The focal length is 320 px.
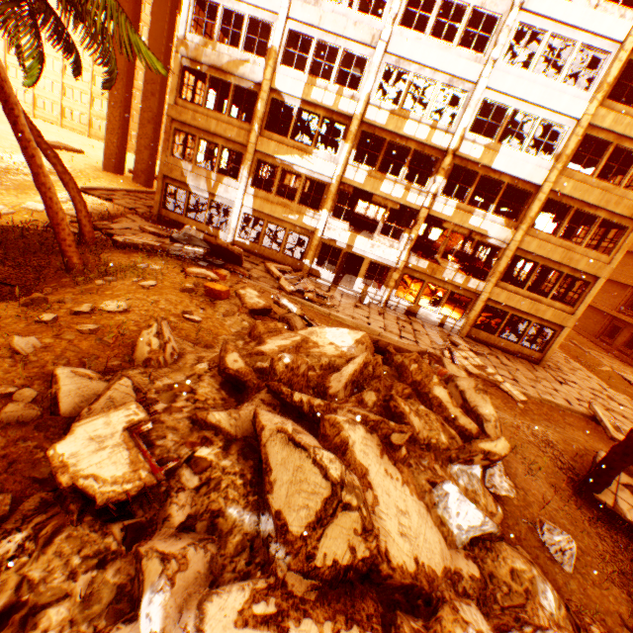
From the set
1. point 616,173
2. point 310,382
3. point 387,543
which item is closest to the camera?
point 387,543

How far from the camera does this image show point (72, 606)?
2.58 m

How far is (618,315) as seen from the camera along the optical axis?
100 feet

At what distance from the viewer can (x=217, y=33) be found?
16.0 meters

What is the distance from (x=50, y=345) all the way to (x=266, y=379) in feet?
12.1

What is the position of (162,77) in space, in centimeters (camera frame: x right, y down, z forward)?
(-1210, -1880, 2491)

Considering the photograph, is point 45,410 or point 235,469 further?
point 45,410

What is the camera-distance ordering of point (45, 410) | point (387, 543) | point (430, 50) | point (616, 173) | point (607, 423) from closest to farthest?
point (387, 543), point (45, 410), point (607, 423), point (430, 50), point (616, 173)

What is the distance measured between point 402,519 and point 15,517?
4196 mm

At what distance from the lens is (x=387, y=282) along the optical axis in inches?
734

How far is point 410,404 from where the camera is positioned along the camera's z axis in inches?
259

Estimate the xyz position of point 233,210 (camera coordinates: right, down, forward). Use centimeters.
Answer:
(-484, -624, 1856)

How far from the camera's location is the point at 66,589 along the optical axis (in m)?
2.63

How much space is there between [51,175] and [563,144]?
106 ft

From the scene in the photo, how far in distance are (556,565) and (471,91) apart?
18132mm

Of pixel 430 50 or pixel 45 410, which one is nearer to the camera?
pixel 45 410

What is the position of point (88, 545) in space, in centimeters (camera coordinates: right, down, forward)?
(-211, 212, 293)

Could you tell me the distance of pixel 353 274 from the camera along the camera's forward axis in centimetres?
2298

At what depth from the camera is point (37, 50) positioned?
873 centimetres

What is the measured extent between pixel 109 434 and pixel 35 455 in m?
0.97

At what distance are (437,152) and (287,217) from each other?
8.55 metres

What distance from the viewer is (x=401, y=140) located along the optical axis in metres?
16.2

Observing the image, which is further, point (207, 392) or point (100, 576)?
point (207, 392)
